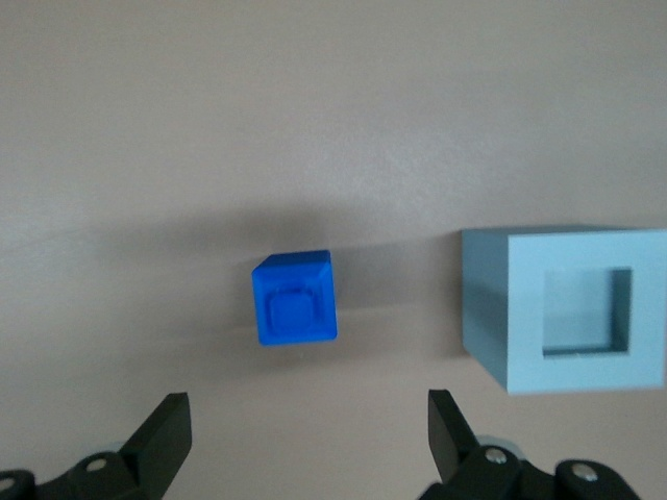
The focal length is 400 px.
How far away does the spot at column 598, row 96 sit from the point where this was shot? (in cm)
29.0cm
Of the spot at column 520, row 240 and the spot at column 198, row 157, which sits deeper in the scene?
the spot at column 198, row 157
Give me the depth of the spot at column 220, row 229. (in cm)
29.1cm
which of the spot at column 401, row 118 and the spot at column 318, row 270 does the camera see from farther away
the spot at column 401, row 118
